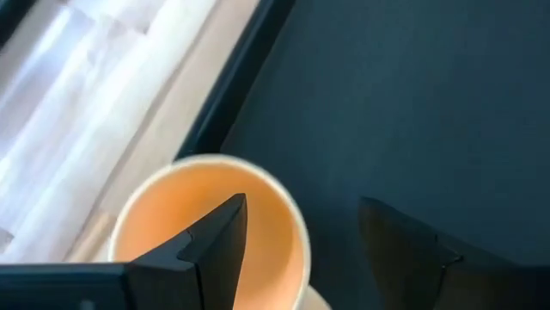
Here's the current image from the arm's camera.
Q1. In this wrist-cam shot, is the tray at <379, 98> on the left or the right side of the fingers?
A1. right

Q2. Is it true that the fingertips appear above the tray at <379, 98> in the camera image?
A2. no

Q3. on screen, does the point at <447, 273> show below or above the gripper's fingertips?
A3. below

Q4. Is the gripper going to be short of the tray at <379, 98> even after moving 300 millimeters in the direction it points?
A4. no

